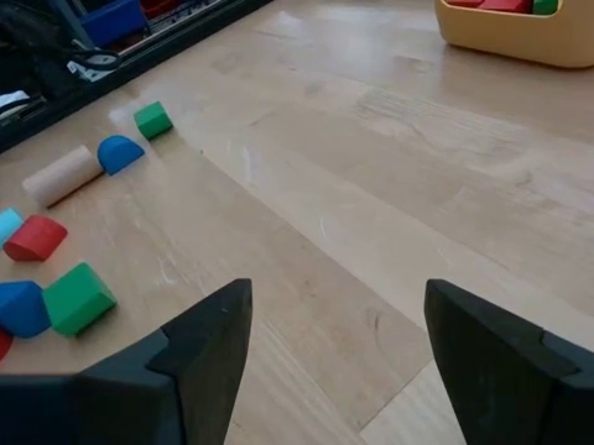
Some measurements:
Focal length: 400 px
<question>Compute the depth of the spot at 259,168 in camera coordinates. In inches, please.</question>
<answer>11.7 inches.</answer>
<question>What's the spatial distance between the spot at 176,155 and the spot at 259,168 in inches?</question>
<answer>4.0 inches.</answer>
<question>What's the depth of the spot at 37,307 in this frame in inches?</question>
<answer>9.3 inches.</answer>
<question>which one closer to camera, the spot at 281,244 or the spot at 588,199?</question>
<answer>The spot at 588,199.</answer>
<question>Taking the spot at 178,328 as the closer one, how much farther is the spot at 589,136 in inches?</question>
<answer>5.5 inches.</answer>
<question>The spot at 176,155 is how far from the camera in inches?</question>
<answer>14.0 inches.</answer>
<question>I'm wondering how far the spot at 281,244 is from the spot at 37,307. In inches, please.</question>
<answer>5.9 inches.</answer>
